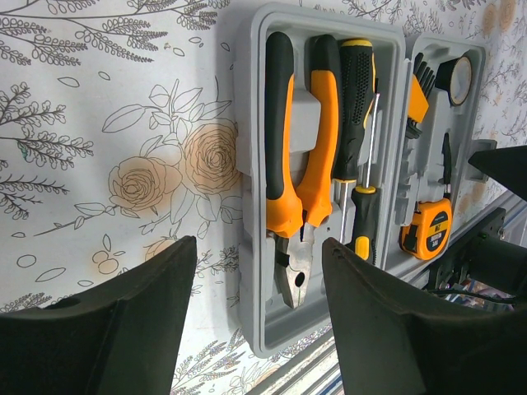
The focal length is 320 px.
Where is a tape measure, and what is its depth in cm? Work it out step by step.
Location: (425, 238)
Edges: (412, 254), (448, 199)
Span in pixels = √((448 − 412)² + (254 − 199)²) = 66 px
Actual span ≈ 6.3 cm
Distance = focal length × actual span / span in pixels = 320 × 6.3 / 66 = 30.5 cm
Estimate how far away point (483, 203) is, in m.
0.44
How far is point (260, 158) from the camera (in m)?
0.16
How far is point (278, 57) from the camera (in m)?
0.15
